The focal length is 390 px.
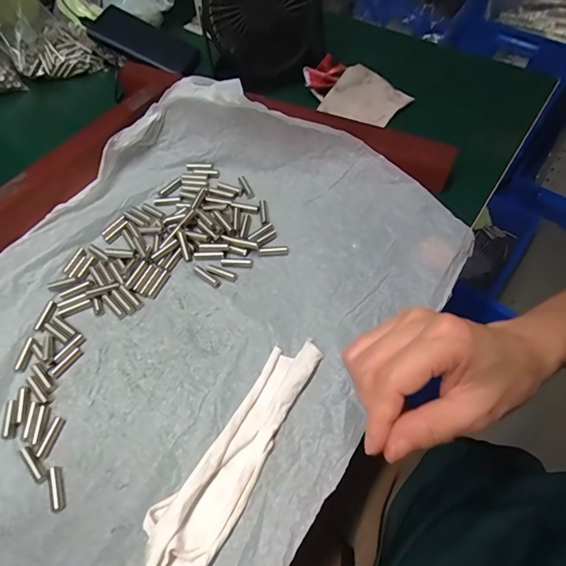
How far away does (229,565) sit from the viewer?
0.24m

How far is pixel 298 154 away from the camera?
40.5cm

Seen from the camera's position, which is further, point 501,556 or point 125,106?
point 125,106

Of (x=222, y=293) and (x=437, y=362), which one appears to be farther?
(x=222, y=293)

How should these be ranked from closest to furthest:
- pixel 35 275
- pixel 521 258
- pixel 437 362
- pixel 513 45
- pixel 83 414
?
pixel 437 362
pixel 83 414
pixel 35 275
pixel 513 45
pixel 521 258

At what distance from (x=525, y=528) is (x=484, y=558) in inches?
1.81

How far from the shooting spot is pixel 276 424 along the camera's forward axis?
0.28 metres

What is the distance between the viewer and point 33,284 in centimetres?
35.5

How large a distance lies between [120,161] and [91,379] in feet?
0.80

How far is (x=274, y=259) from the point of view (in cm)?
36.3

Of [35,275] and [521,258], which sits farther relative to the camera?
[521,258]

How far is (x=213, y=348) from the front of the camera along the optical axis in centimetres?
32.2

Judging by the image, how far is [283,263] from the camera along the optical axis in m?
0.36

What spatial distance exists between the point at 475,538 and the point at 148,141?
480 millimetres

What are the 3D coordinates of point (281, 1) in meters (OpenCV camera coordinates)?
(-0.002, -0.301, 0.418)

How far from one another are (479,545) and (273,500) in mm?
171

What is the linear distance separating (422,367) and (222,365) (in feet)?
0.57

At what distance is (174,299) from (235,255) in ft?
0.22

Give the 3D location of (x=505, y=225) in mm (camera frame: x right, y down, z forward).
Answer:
(722, -188, 1269)

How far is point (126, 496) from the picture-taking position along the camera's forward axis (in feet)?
0.86

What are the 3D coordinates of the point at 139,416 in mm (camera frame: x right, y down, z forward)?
(-109, 101, 295)

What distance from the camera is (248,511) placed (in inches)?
10.23

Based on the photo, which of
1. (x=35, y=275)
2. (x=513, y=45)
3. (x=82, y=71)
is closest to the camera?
(x=35, y=275)
